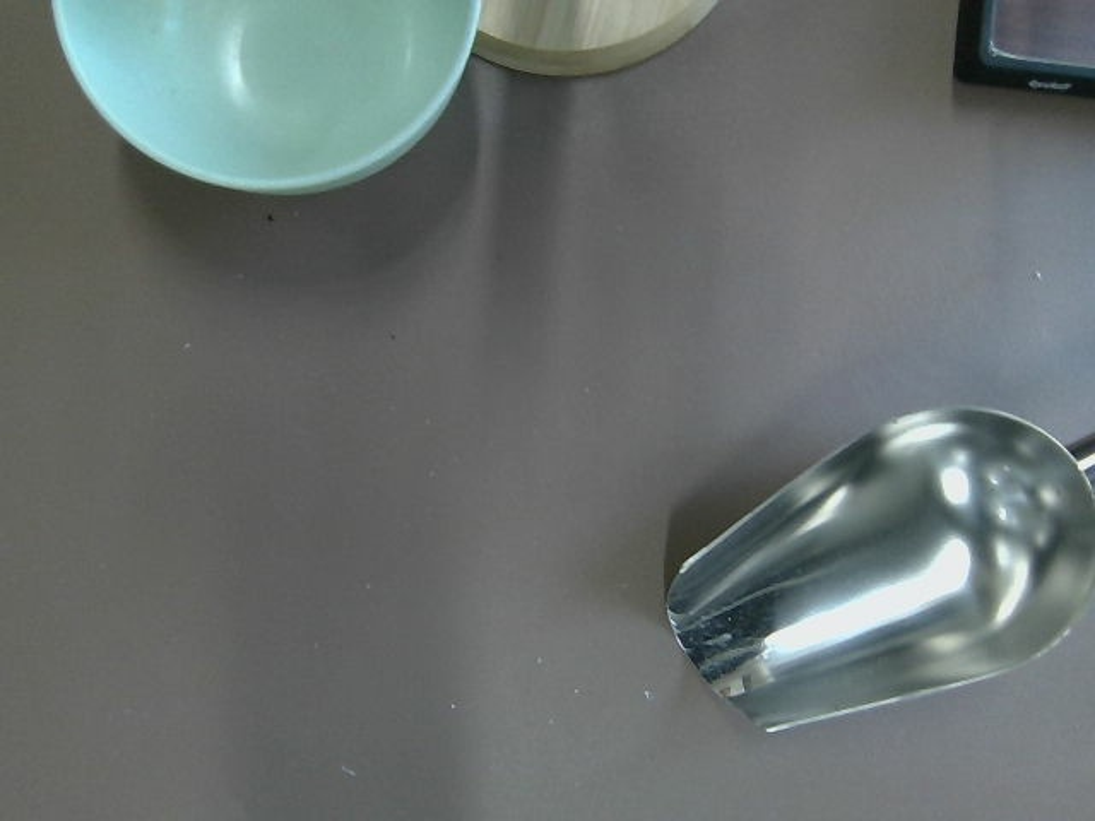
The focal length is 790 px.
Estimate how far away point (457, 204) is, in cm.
30.5
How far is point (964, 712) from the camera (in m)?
0.310
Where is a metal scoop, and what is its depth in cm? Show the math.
Position in the image: (921, 563)
Edge pixels: (858, 439), (925, 692)
Span in the image = √((925 − 858)² + (692 − 439)²) = 262 px
Real span ≈ 9.5 cm
Depth = focal length × real span / span in the image = 790 × 9.5 / 262 = 28.6 cm
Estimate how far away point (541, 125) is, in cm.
30.6
